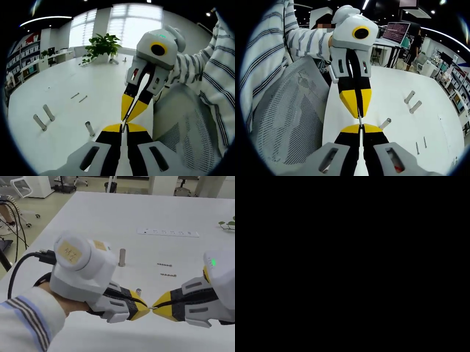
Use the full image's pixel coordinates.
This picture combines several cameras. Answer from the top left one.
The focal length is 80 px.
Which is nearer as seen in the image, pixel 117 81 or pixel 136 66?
pixel 136 66

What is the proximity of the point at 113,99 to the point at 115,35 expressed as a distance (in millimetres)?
712

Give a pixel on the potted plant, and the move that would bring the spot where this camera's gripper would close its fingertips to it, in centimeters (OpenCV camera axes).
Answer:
(101,46), offset (-24.3, -53.8, 62.3)

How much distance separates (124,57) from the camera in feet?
4.509

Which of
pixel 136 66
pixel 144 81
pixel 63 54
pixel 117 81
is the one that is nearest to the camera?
pixel 136 66

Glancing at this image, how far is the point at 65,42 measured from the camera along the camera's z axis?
2867 mm

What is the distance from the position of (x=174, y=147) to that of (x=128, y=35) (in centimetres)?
267.7

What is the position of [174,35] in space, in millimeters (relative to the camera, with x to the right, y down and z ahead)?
(88, -93, 88)

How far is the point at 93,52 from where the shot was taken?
0.746 m

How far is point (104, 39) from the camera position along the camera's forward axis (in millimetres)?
737

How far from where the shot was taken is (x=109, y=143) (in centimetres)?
6.2

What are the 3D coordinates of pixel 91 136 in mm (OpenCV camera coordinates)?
(-89, 132, 181)

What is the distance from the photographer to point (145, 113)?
0.288 m

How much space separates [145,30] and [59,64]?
238.9 centimetres

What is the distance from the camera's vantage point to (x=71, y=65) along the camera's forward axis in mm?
687

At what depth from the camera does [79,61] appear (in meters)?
0.864

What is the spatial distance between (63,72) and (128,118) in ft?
2.250

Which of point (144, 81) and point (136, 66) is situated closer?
point (136, 66)
